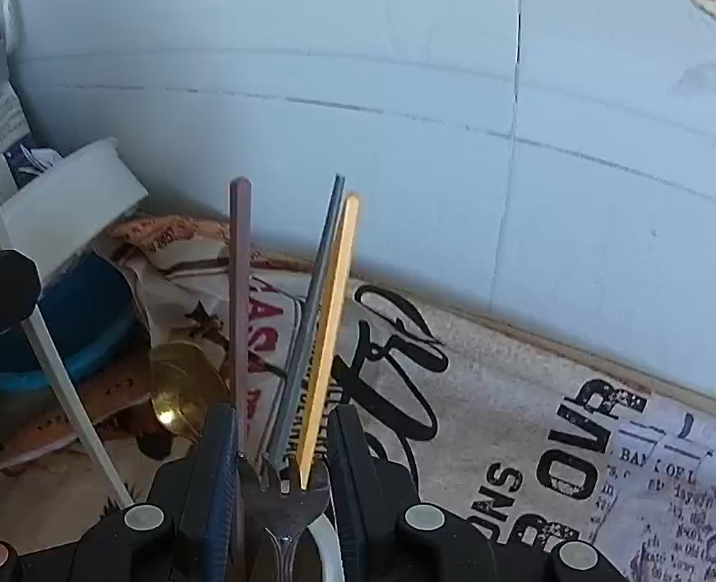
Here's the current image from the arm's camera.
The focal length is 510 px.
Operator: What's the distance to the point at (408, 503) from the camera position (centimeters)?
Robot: The depth is 8.6 cm.
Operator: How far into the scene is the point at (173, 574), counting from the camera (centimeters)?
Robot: Close to 6.4 cm.
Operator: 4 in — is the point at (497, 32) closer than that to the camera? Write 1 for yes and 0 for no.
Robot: 0
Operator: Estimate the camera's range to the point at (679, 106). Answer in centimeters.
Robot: I'd say 17.2 cm.
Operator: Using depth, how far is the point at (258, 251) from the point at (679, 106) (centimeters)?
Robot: It comes to 27.7 cm.
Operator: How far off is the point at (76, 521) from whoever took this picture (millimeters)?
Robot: Maybe 271 mm.
